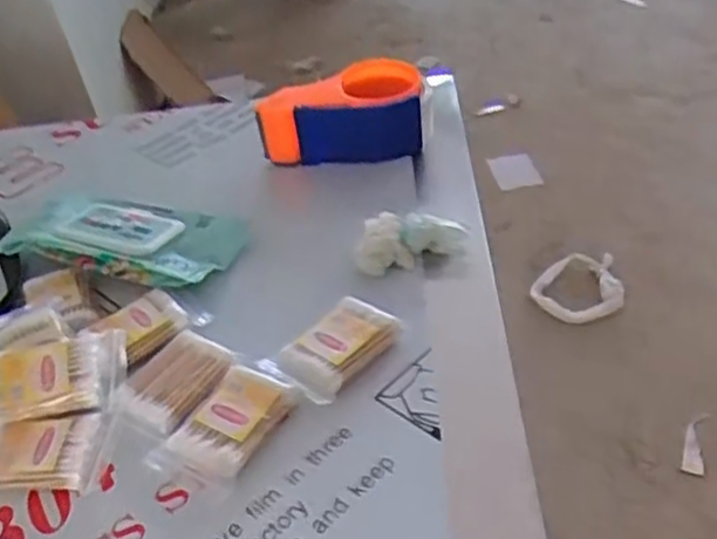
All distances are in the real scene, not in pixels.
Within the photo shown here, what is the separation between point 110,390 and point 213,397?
78mm

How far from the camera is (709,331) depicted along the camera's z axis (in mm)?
1263

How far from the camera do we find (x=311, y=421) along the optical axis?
52.8cm

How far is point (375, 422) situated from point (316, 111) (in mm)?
321

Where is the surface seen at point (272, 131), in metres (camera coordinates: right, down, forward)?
(-0.080, -0.128, 0.761)

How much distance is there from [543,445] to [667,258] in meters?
0.496

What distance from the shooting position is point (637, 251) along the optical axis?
1395 millimetres

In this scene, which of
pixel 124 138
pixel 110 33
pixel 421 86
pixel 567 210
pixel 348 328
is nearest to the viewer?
pixel 348 328

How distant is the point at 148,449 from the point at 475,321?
0.251 meters

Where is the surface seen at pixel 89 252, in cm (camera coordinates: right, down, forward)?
(-21.7, -1.4, 66.0)

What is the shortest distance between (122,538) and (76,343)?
0.486 ft

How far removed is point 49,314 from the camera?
59.3 cm

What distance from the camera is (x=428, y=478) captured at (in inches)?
19.52

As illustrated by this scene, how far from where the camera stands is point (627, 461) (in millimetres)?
1032

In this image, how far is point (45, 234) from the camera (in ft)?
2.220

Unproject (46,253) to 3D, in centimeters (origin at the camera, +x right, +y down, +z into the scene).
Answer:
(-25.8, -1.3, 67.6)

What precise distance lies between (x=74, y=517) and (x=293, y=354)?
0.560 ft

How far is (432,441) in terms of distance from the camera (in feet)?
1.682

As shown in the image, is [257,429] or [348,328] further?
[348,328]

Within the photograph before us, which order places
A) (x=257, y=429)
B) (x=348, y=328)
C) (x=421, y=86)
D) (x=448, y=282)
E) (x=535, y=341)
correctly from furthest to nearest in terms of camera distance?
(x=535, y=341) > (x=421, y=86) > (x=448, y=282) > (x=348, y=328) > (x=257, y=429)

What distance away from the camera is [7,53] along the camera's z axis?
1404 mm

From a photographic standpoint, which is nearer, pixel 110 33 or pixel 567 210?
pixel 567 210

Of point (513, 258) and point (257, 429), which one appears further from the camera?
point (513, 258)
